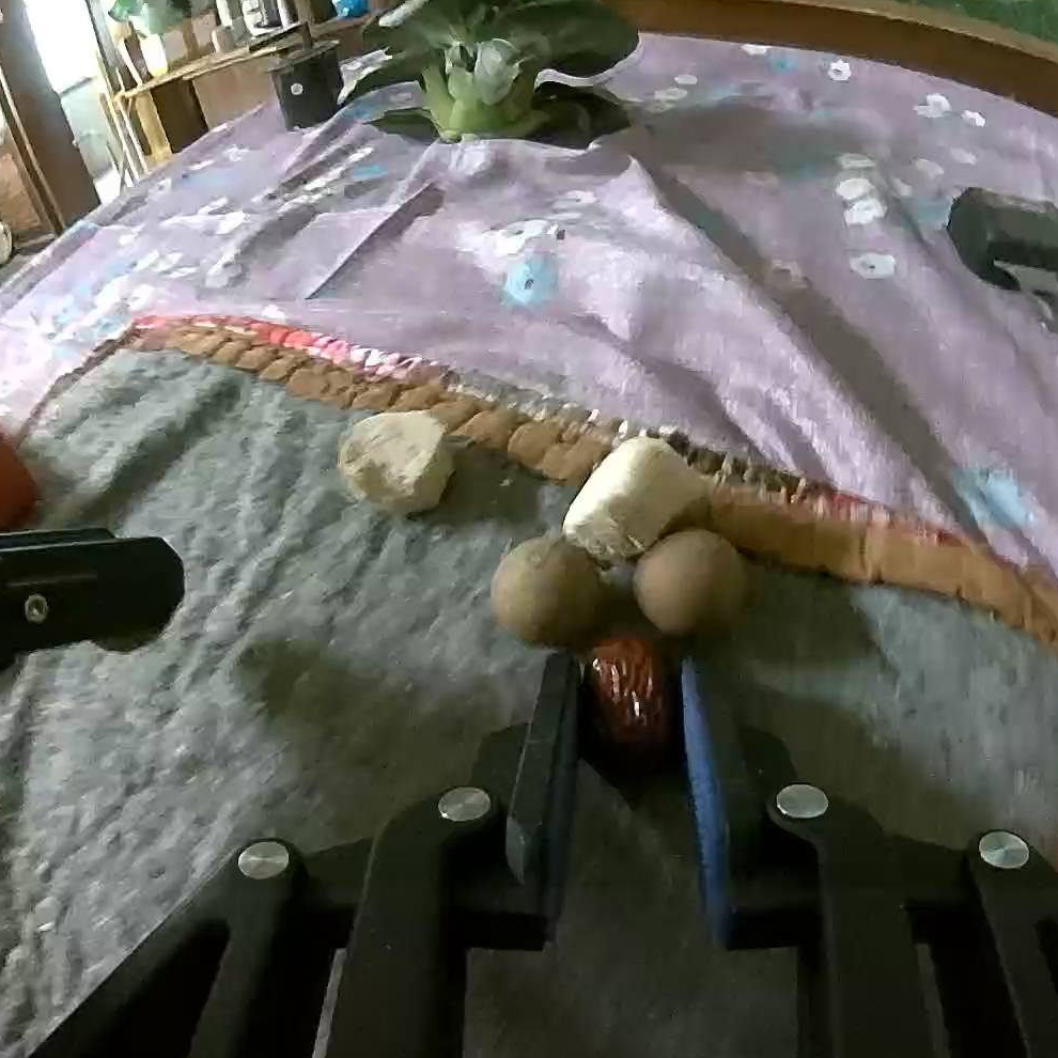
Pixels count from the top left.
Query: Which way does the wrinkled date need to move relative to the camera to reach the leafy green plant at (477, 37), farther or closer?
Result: Farther.
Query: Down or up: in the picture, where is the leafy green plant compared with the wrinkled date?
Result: Up.
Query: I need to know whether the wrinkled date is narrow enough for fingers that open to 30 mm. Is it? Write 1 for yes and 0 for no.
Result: 1
